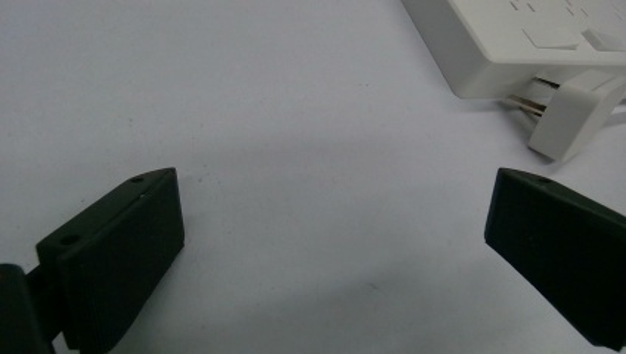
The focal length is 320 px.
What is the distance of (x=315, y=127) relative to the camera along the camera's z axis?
13.1 cm

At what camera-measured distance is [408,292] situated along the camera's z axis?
0.349 ft

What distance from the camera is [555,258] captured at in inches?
2.88

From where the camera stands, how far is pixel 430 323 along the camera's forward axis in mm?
103

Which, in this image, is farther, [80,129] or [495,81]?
[495,81]

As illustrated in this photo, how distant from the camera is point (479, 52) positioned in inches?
5.81

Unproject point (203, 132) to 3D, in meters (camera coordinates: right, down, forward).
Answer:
(-0.040, -0.017, 0.118)

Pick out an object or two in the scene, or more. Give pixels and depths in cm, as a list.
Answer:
- plug (572, 111): 13.4 cm

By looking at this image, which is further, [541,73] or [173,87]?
[541,73]

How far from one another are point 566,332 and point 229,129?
140 mm

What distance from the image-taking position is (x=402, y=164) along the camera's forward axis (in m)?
0.132

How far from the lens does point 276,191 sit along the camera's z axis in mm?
113

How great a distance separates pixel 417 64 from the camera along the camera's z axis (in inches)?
6.63

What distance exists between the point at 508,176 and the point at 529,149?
0.294 ft

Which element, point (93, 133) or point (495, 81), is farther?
point (495, 81)

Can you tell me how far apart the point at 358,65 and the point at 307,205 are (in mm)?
81

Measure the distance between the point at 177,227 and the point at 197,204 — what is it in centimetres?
1.9

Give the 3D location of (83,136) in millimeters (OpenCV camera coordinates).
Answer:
(-77, -14, 106)
